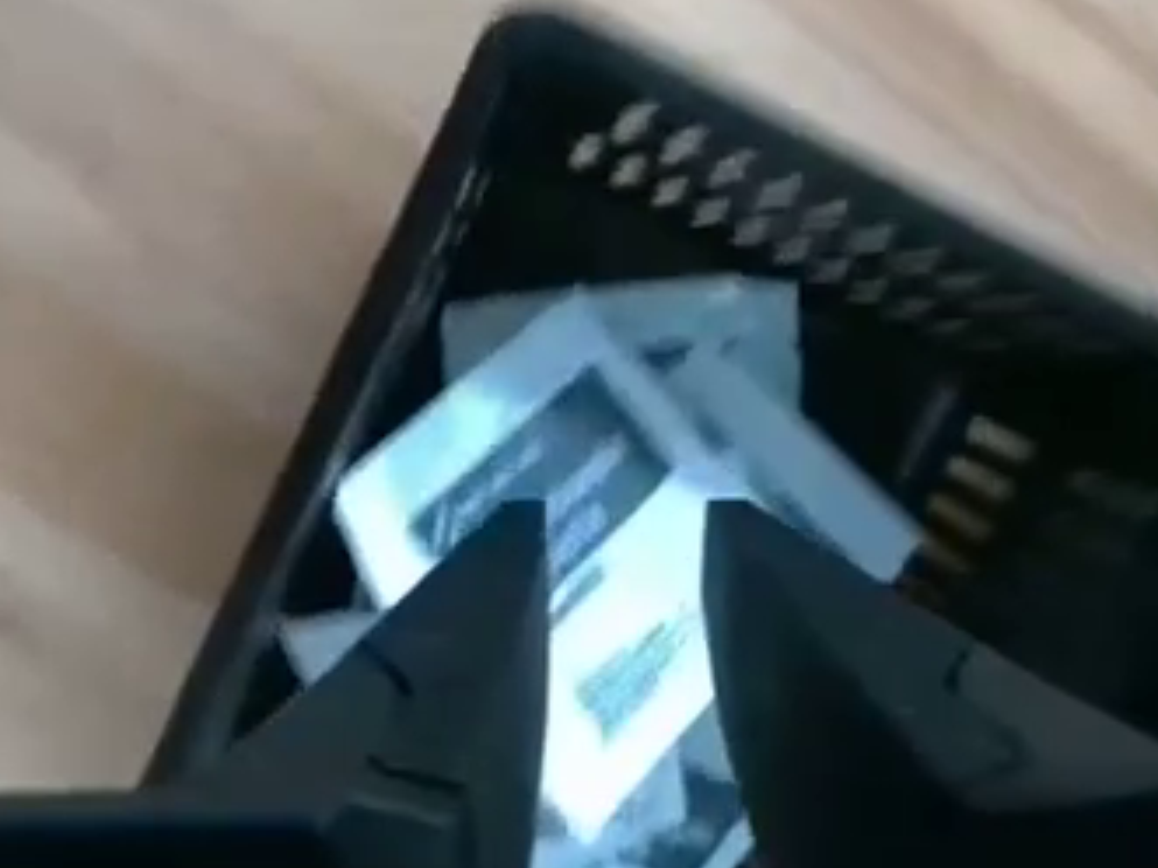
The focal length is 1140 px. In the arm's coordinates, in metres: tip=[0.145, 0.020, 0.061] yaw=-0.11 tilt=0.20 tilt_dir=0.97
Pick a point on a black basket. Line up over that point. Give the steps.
Black basket: pixel (1058, 432)
Going straight down, the gripper lands at: (550, 388)
Gap right in the picture ~ 0.076 m
Gap up in the picture ~ -0.005 m
Picture right, in the arm's axes = (cos(yaw), sin(yaw)) = (cos(-0.11), sin(-0.11)) = (0.994, -0.110)
Picture up, in the arm's axes = (-sin(yaw), cos(yaw)) = (0.110, 0.994)
Move = gap right * picture right + gap up * picture up = 0.076 * (0.994, -0.110) + (-0.005) * (0.110, 0.994) = (0.075, -0.013) m
Goal = tip + move = (0.145, 0.020) + (0.075, -0.013) = (0.220, 0.007) m
Distance to move = sqrt(0.075**2 + (-0.013)**2) = 0.076 m
Lined up before the move (within 0.02 m)? 0.076 >= 0.02, so no
